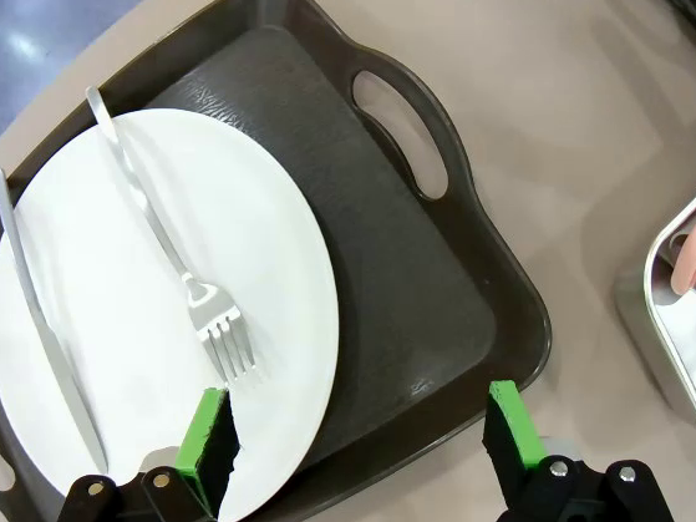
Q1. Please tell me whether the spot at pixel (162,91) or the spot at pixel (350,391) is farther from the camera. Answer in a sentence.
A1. The spot at pixel (162,91) is further away.

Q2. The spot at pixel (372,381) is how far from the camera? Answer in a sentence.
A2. It's 0.231 m away.

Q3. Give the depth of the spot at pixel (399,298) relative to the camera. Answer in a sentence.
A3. It's roughly 0.235 m from the lens.

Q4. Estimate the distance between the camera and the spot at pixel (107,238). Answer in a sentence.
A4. Its depth is about 0.254 m.

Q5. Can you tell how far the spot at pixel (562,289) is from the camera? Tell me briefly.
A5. Approximately 0.227 m.

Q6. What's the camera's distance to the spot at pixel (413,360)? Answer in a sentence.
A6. The spot at pixel (413,360) sits about 0.229 m away.

